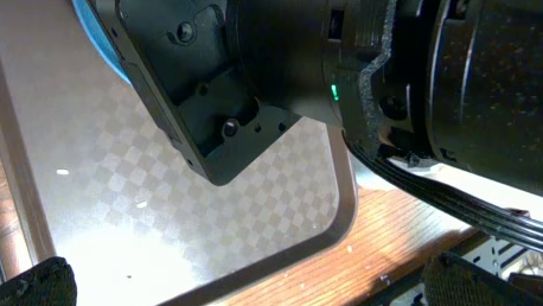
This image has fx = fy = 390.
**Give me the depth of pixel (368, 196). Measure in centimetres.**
44 centimetres

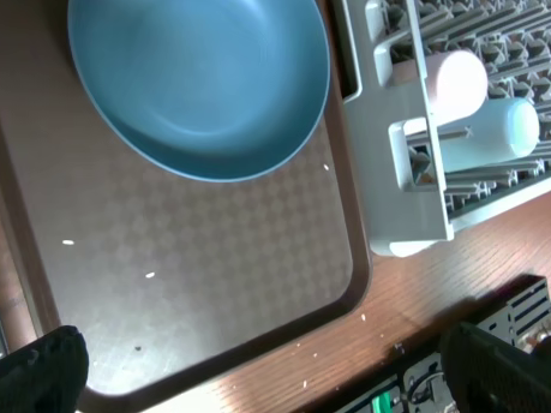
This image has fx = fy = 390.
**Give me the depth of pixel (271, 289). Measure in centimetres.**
37 centimetres

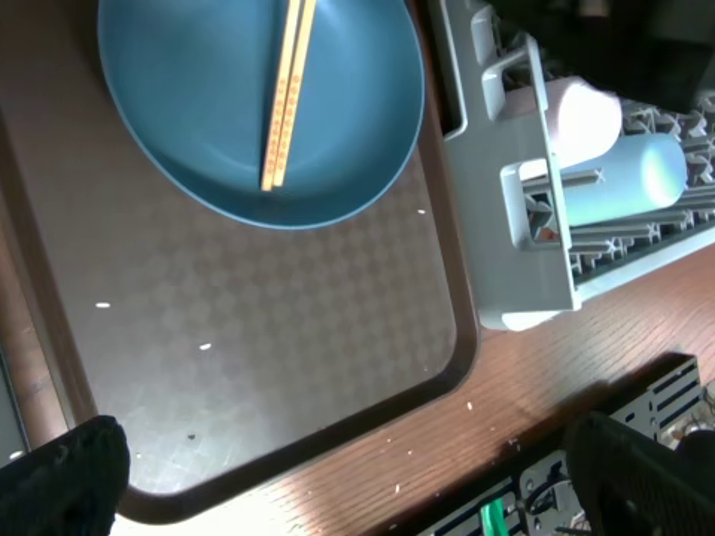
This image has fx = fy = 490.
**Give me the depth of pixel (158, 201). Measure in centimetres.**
30 centimetres

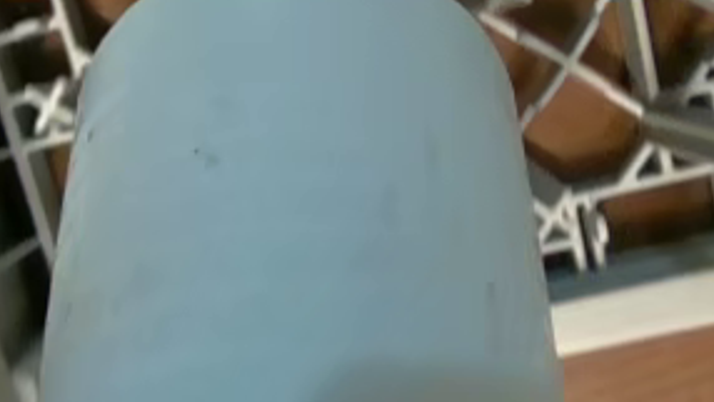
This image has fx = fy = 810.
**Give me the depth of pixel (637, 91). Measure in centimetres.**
26 centimetres

